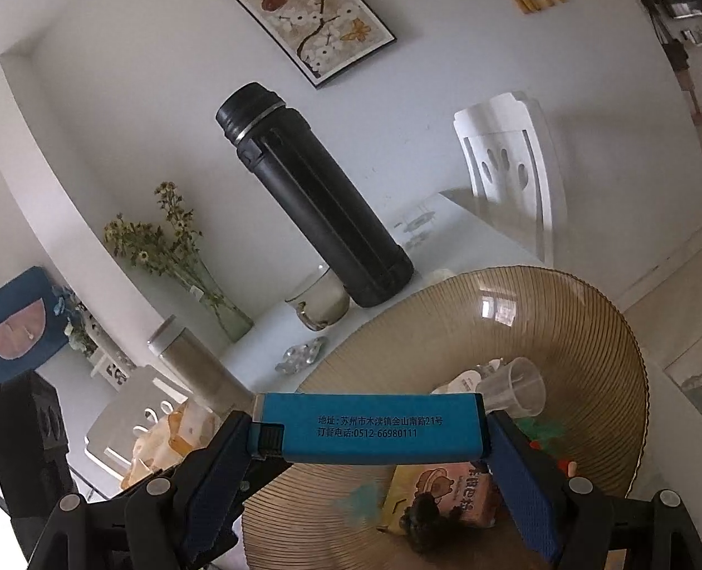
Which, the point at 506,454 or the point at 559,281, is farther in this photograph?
the point at 559,281

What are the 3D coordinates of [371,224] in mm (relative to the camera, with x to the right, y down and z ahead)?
(29, -88, 497)

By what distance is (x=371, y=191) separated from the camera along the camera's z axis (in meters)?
0.925

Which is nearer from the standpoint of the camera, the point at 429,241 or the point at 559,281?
the point at 559,281

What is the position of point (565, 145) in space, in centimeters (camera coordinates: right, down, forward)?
(64.1, -44.8, 83.6)

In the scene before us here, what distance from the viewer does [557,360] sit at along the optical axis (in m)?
0.191

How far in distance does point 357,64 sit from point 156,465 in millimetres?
1008

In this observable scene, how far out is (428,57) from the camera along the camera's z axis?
0.775 m

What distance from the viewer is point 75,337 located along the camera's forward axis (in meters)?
0.900

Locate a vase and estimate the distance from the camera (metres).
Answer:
(232, 318), 1.001 metres

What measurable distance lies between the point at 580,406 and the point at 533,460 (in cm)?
12.1

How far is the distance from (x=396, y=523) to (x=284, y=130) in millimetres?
462

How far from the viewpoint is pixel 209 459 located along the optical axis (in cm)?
8.0

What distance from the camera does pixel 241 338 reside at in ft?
3.222

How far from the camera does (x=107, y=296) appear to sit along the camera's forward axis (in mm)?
853

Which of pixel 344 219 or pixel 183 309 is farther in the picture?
pixel 183 309

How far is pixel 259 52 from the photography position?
30.29 inches

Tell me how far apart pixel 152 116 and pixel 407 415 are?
43.17 inches
